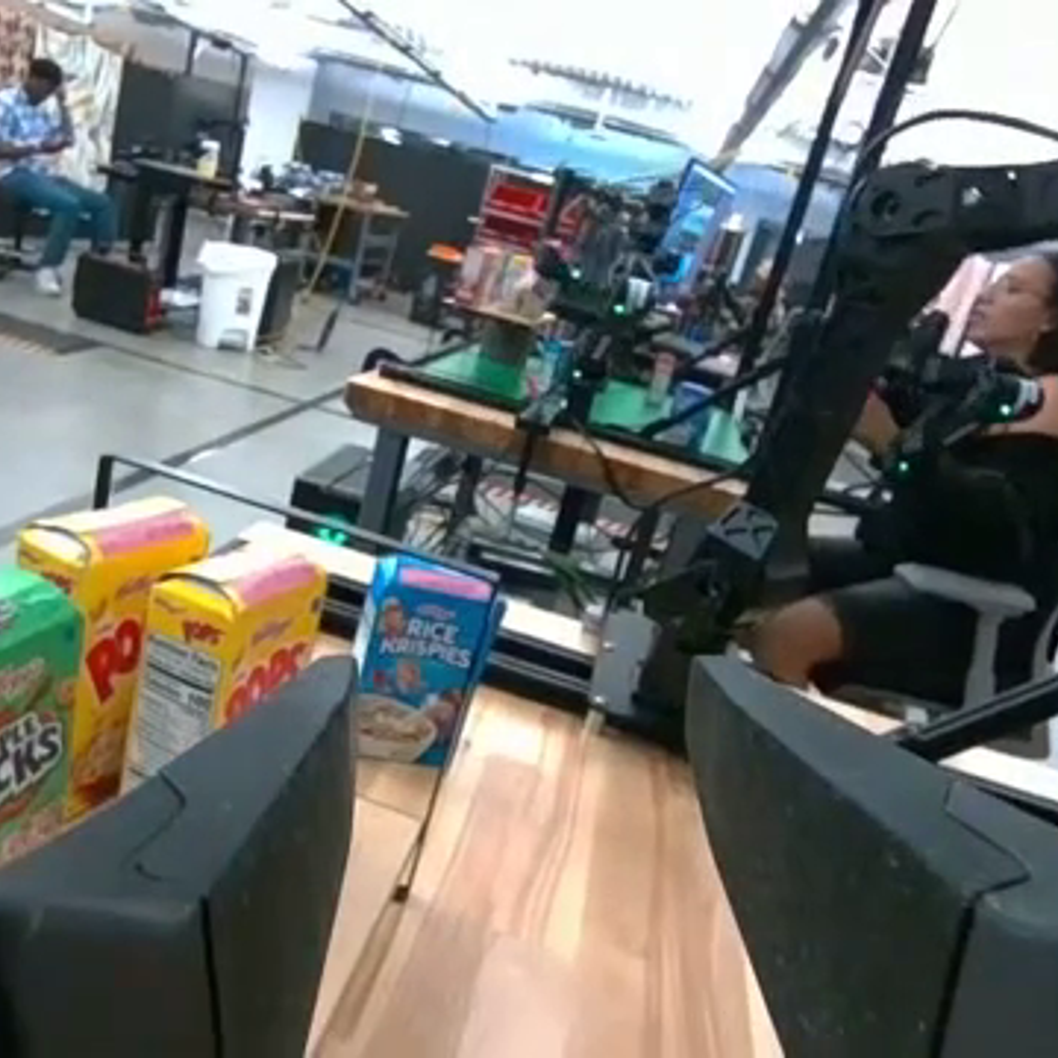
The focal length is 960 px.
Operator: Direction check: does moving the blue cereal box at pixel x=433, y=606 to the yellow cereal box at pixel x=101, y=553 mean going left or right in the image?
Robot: left
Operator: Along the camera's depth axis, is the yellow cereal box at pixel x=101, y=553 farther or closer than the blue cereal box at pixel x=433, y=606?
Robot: closer
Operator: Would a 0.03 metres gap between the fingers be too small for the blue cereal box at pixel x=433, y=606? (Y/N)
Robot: Y
